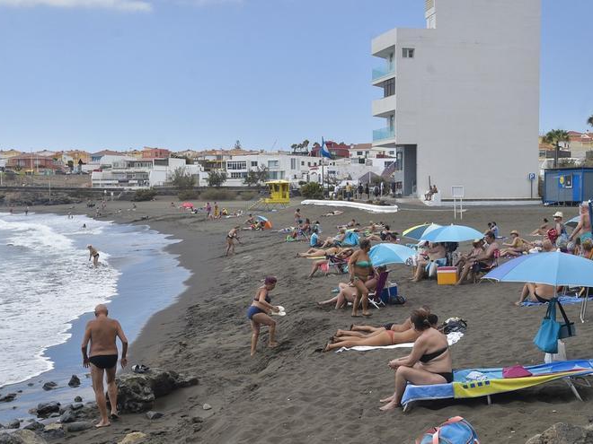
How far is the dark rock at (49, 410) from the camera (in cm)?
898.4
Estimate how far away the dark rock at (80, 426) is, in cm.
804.7
